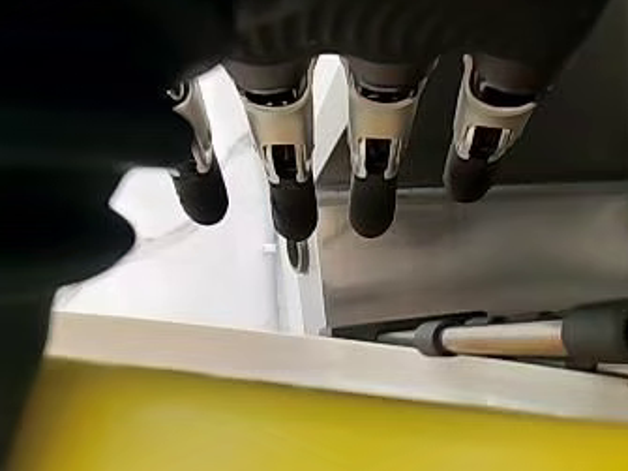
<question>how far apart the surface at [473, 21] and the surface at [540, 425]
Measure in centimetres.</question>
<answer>5.0cm</answer>
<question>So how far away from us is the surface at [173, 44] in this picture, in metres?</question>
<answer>0.059m</answer>
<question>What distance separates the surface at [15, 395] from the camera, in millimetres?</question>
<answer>71mm</answer>
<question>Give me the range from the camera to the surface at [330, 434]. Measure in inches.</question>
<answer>2.9in</answer>
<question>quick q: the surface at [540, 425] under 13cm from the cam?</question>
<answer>Yes</answer>
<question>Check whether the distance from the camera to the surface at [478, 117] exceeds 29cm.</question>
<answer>No</answer>
